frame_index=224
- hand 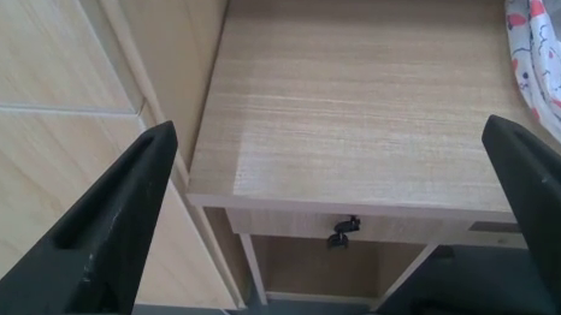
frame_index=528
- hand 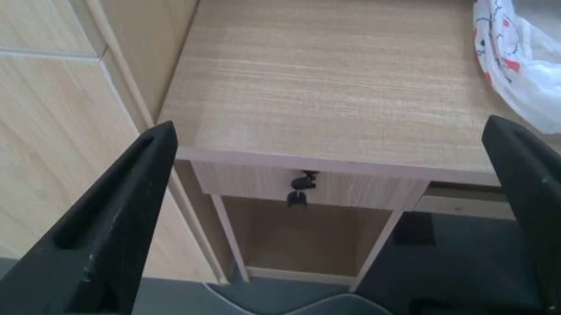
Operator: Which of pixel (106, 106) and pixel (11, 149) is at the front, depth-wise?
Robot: Pixel (106, 106).
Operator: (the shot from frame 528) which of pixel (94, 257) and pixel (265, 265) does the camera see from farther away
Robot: Pixel (265, 265).
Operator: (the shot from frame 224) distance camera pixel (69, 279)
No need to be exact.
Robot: 75 mm.
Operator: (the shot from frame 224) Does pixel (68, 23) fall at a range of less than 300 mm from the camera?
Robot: Yep.
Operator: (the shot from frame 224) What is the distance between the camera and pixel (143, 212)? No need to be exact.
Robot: 104 mm.
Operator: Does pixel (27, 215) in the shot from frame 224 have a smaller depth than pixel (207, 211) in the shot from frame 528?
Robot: Yep.
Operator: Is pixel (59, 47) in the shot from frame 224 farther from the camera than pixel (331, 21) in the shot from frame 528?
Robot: Nope.
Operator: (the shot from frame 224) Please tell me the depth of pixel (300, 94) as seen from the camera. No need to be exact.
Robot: 458 mm.
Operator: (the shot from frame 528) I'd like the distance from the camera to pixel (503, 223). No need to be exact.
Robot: 1111 mm.
